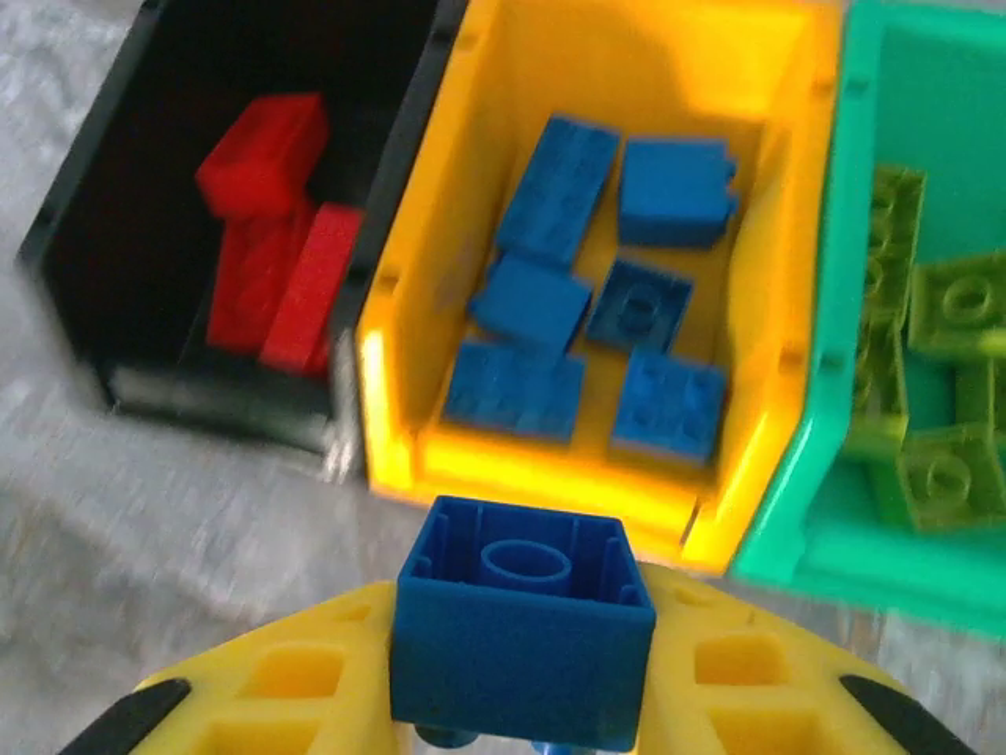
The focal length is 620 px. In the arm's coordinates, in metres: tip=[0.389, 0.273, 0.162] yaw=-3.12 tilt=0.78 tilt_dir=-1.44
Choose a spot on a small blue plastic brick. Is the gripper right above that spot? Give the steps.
Small blue plastic brick: at (525, 617)
Where the gripper would land: (512, 610)
Gap right in the picture ≈ 0.004 m
Gap up in the picture ≈ 0.000 m
Picture right, in the arm's axes = (cos(yaw), sin(yaw)) = (cos(-3.12), sin(-3.12)) = (-1.000, -0.022)
Picture up, in the arm's axes = (-sin(yaw), cos(yaw)) = (0.022, -1.000)
Move = gap right × picture right + gap up × picture up = 0.004 × (-1.000, -0.022) + 0.000 × (0.022, -1.000) = (-0.004, 0.000) m
Target = tip + move = (0.389, 0.273) + (-0.004, 0.000) = (0.385, 0.273) m
Distance to move = √((-0.004)² + 0.000²) = 0.004 m
Lined up (within 0.02 m)? 0.004 < 0.02, so yes
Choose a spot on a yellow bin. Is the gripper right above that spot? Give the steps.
Yellow bin: at (739, 71)
Where the gripper would land: (512, 610)
Gap right in the picture ≈ 0.077 m
Gap up in the picture ≈ 0.176 m
Picture right, in the arm's axes = (cos(yaw), sin(yaw)) = (cos(-3.12), sin(-3.12)) = (-1.000, -0.022)
Picture up, in the arm's axes = (-sin(yaw), cos(yaw)) = (0.022, -1.000)
Move = gap right × picture right + gap up × picture up = 0.077 × (-1.000, -0.022) + 0.176 × (0.022, -1.000) = (-0.073, -0.178) m
Target = tip + move = (0.389, 0.273) + (-0.073, -0.178) = (0.316, 0.095) m
Distance to move = √((-0.073)² + (-0.178)²) = 0.192 m
Lined up (within 0.02 m)? 0.192 ≥ 0.02, so no
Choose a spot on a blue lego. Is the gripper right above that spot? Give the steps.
Blue lego: at (676, 200)
Where the gripper would land: (512, 610)
Gap right in the picture ≈ 0.054 m
Gap up in the picture ≈ 0.143 m
Picture right, in the arm's axes = (cos(yaw), sin(yaw)) = (cos(-3.12), sin(-3.12)) = (-1.000, -0.022)
Picture up, in the arm's axes = (-sin(yaw), cos(yaw)) = (0.022, -1.000)
Move = gap right × picture right + gap up × picture up = 0.054 × (-1.000, -0.022) + 0.143 × (0.022, -1.000) = (-0.051, -0.144) m
Target = tip + move = (0.389, 0.273) + (-0.051, -0.144) = (0.338, 0.129) m
Distance to move = √((-0.051)² + (-0.144)²) = 0.153 m
Lined up (within 0.02 m)? 0.153 ≥ 0.02, so no
